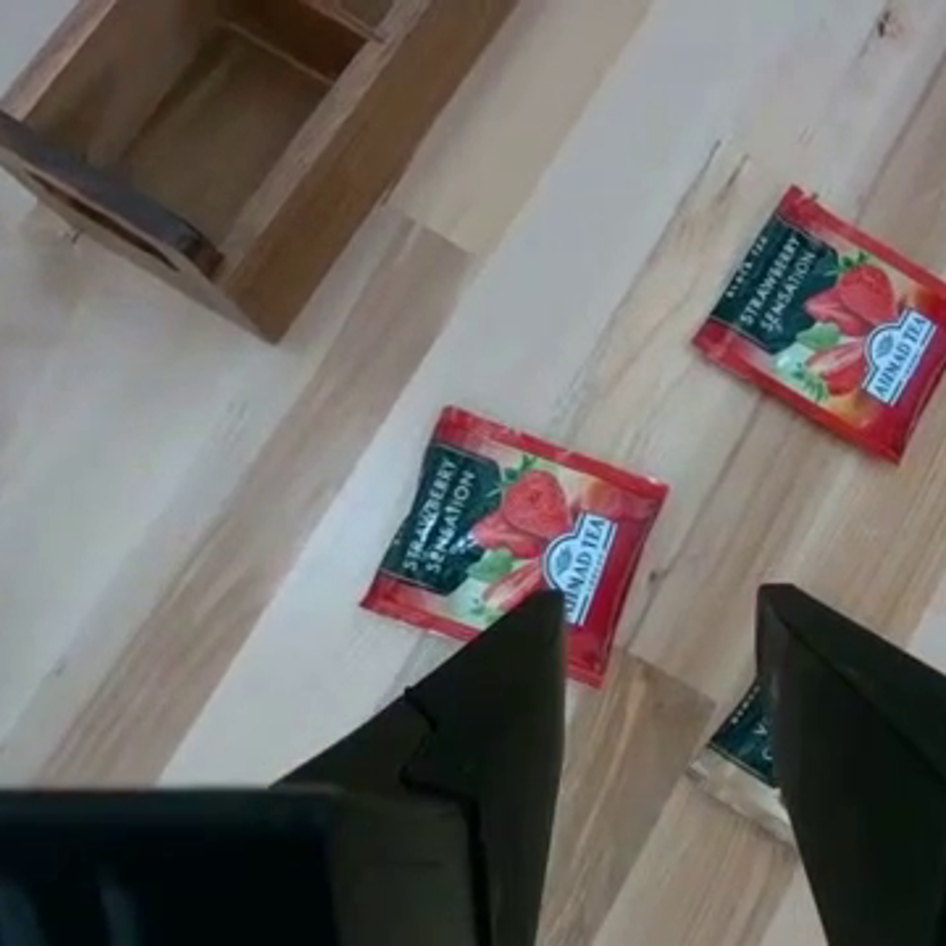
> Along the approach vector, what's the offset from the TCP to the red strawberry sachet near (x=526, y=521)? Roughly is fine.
About 14 cm
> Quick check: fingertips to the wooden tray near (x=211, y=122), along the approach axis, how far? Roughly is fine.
About 19 cm
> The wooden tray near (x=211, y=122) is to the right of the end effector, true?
No
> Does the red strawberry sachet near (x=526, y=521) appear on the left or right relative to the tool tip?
Left
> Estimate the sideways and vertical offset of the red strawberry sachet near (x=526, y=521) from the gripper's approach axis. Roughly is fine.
Left by 3 cm, down by 4 cm
